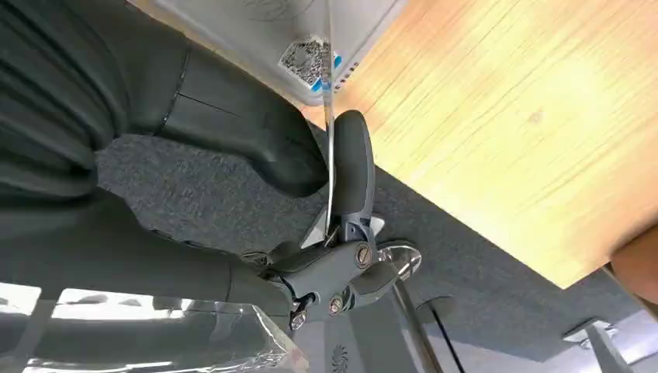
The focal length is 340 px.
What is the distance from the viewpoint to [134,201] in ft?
3.680

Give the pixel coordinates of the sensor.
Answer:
[306,50]

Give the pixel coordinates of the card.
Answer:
[329, 109]
